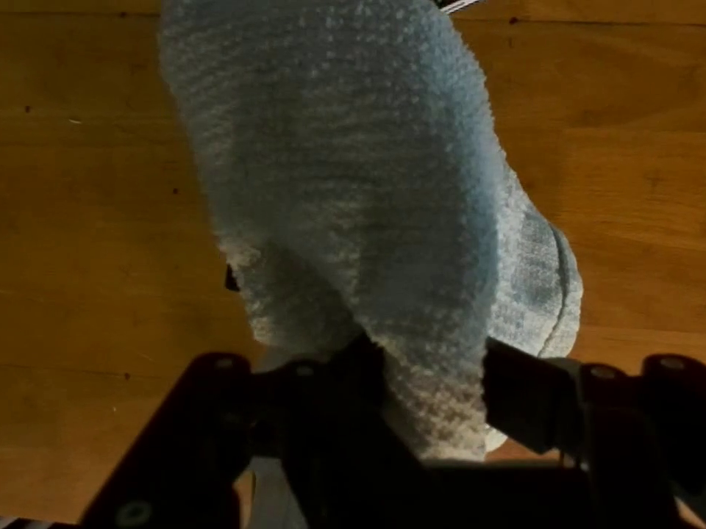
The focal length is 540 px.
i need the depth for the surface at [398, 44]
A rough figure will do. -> 13 centimeters
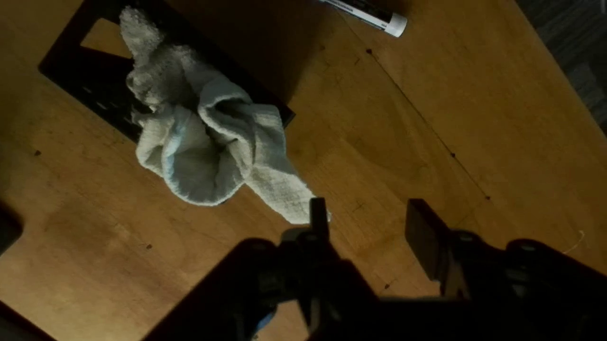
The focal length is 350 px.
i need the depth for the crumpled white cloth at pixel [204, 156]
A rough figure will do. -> 23 centimeters
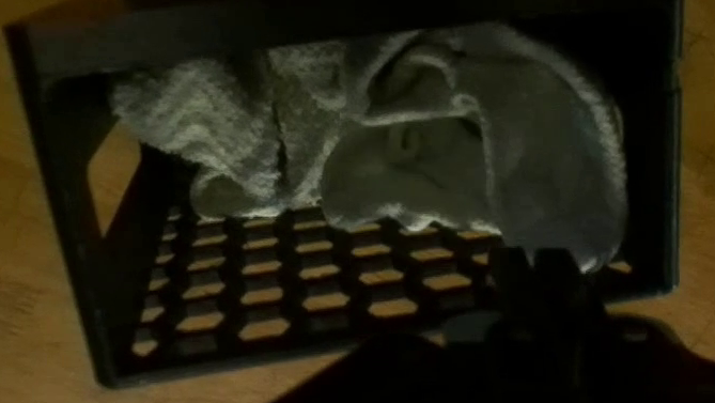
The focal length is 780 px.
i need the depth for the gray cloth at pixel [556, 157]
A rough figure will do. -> 19 centimeters
